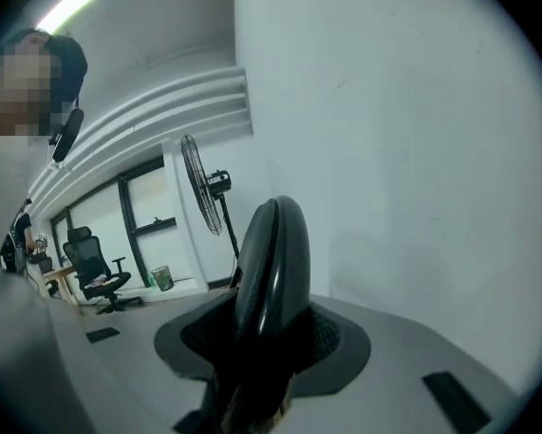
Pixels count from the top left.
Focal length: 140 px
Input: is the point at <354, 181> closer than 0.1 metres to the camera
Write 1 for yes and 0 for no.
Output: 0
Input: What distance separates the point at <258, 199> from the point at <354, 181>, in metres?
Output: 1.228 metres
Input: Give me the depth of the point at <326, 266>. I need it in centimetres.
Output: 56.1 centimetres
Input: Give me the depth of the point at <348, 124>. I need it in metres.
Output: 0.268 metres
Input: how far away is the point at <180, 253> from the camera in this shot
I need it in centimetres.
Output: 160.1 centimetres
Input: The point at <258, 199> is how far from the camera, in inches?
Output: 58.7 inches
